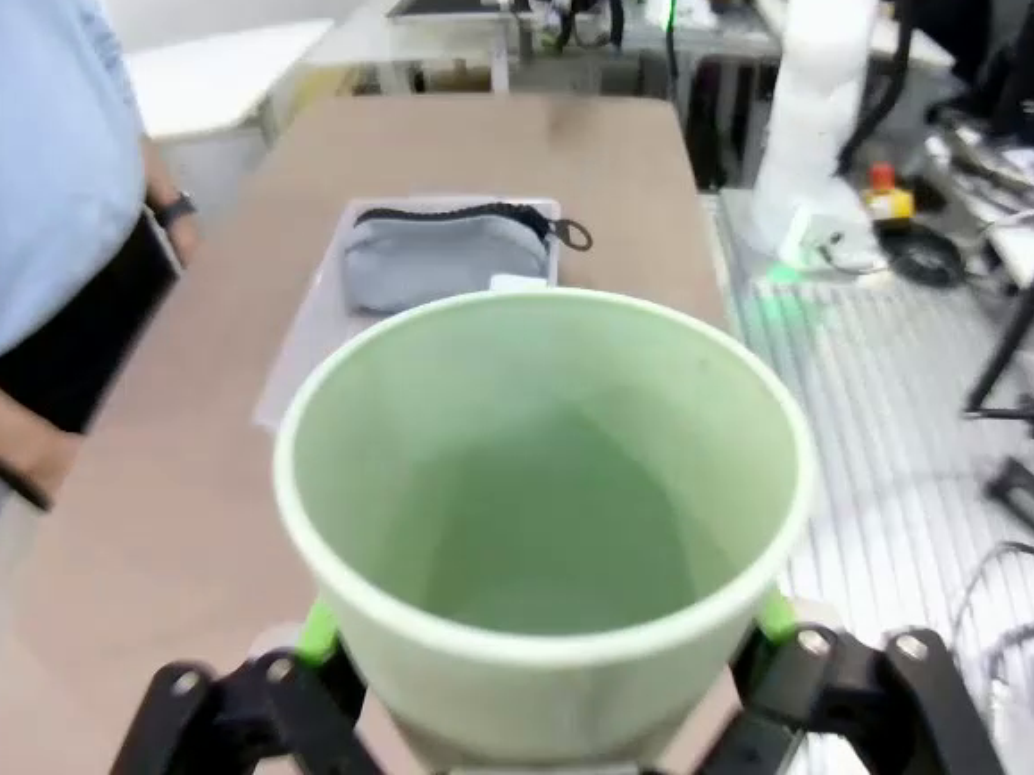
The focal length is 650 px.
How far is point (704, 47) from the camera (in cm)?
158.8
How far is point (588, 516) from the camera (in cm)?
15.7
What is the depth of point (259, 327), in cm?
60.8
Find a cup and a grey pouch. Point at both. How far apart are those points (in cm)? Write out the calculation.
Cup: pixel (543, 493), depth ≈ 15.6 cm
Grey pouch: pixel (406, 258), depth ≈ 58.0 cm
Gap across the image ≈ 15.4 cm
Depth gap = 58.0 - 15.6 = 42.4 cm
Total distance = √(gap across the image² + depth gap²) = √(15.4² + 42.4²) = 45.1 cm
